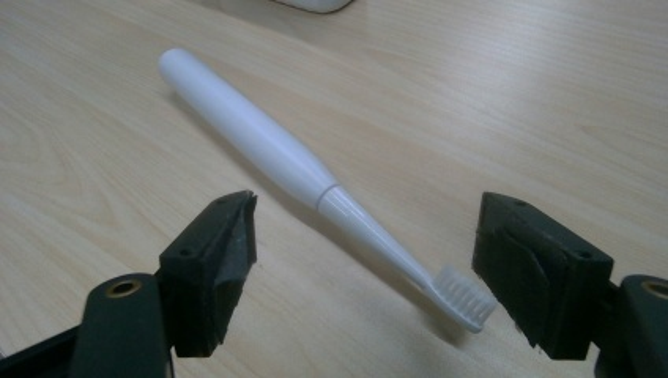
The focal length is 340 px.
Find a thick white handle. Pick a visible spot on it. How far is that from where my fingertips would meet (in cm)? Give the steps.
Where the fingertips would meet: at (360, 208), depth ≈ 11.2 cm
Thick white handle: at (270, 147), depth ≈ 16.9 cm
Forward = object depth − fingertip depth = 16.9 − 11.2 = 5.7 cm
Right of the fingertips ≈ -4.0 cm
Down from the fingertips ≈ -2.7 cm
Total distance = √(forward² + right² + down²) = √(5.7² + (-4.0)² + (-2.7)²) = 7.5 cm
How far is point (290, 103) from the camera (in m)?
0.223
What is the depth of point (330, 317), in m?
0.145
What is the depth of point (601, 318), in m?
0.065
